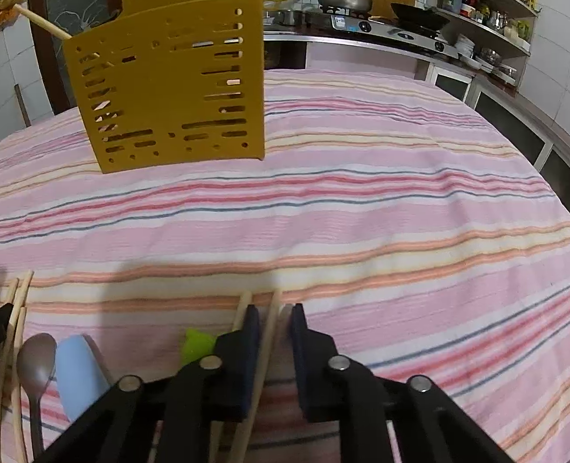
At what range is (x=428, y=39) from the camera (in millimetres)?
874

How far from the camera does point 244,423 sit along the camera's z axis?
8.8 centimetres

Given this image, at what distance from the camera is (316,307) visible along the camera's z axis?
5.06 inches

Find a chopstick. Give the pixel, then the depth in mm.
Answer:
[272, 327], 121 mm

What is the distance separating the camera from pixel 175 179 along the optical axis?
18.5cm

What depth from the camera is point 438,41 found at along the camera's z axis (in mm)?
890

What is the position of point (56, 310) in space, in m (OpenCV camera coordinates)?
(-0.136, 0.046, 0.112)

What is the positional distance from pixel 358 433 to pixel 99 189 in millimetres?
231

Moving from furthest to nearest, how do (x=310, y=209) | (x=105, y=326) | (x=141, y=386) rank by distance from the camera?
1. (x=310, y=209)
2. (x=105, y=326)
3. (x=141, y=386)

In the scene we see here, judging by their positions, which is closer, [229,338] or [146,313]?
[229,338]

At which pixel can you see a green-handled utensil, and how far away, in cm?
(198, 340), 10.9 cm

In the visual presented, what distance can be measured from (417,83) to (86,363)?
0.557 metres

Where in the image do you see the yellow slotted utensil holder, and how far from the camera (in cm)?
(172, 82), 15.7 cm

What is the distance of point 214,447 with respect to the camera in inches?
3.14

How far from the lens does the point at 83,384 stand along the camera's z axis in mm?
83

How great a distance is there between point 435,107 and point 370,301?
34.0 centimetres

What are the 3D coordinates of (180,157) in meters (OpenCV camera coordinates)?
(-0.084, -0.061, 0.202)

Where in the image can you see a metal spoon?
(36, 362)

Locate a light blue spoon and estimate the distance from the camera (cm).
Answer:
(77, 373), 8.5 cm

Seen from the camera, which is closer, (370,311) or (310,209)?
(370,311)

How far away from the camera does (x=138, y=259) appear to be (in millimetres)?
140

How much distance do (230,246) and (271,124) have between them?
0.149m
